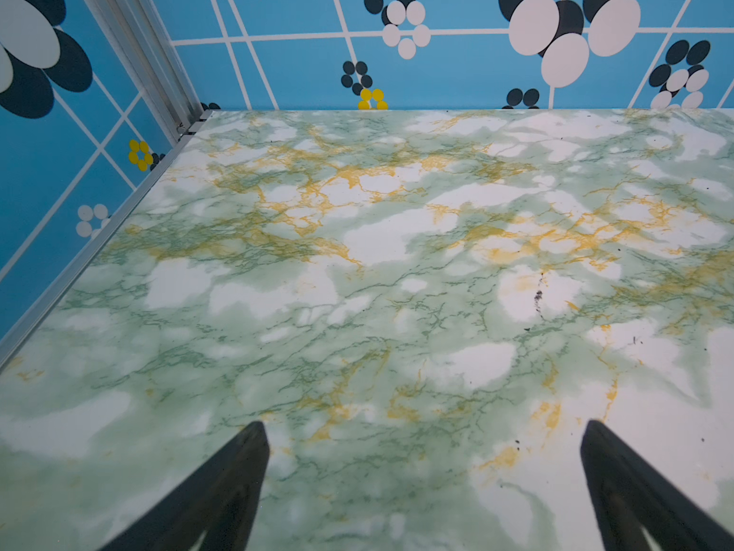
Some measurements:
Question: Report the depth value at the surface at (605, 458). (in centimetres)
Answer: 7.7 cm

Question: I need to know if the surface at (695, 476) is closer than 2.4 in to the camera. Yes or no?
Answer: No

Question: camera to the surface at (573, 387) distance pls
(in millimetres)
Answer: 166 mm

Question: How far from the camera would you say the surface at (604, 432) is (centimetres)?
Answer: 8.0 cm

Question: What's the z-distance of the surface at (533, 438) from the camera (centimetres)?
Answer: 15.6 cm

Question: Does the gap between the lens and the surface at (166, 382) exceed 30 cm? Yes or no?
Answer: No

